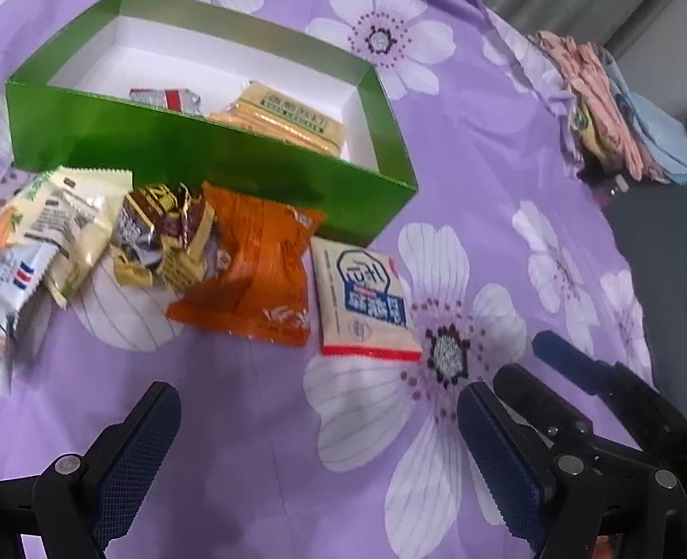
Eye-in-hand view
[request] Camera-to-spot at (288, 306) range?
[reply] Roughly 19.7 cm
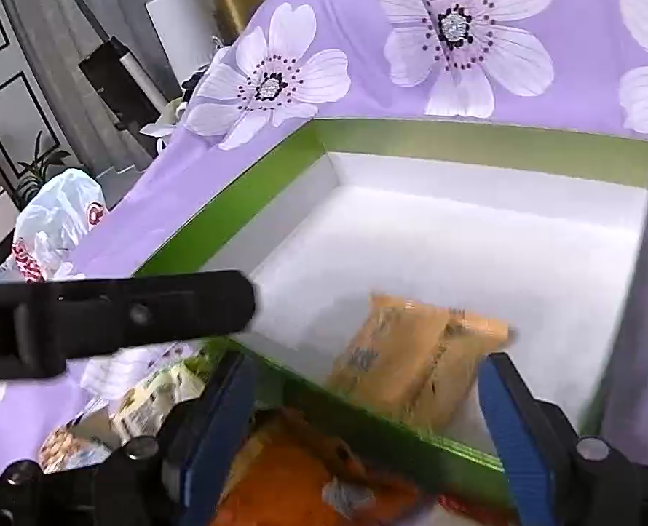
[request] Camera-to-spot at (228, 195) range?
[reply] Roughly 32.1 cm
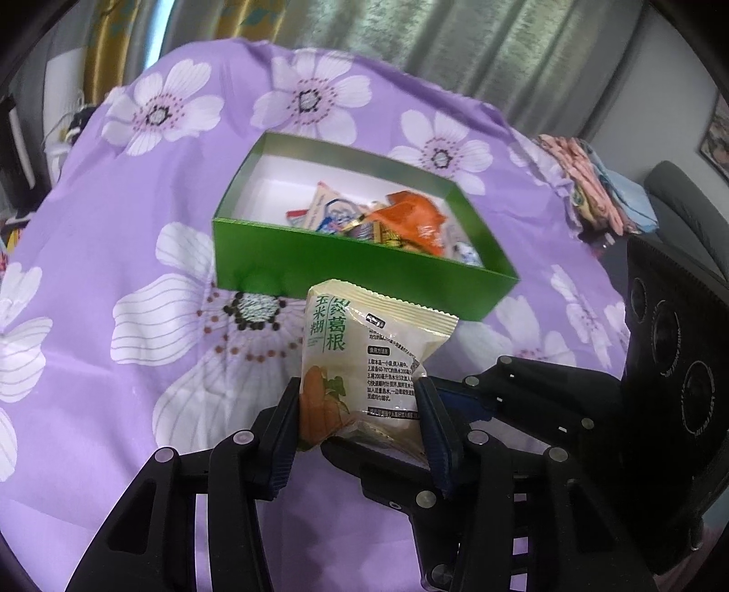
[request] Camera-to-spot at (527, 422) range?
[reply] Roughly 10.8 cm
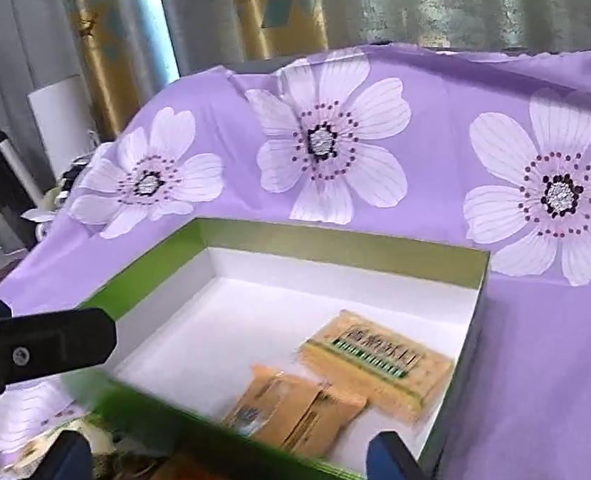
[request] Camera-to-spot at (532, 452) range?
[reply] Roughly 21.2 cm
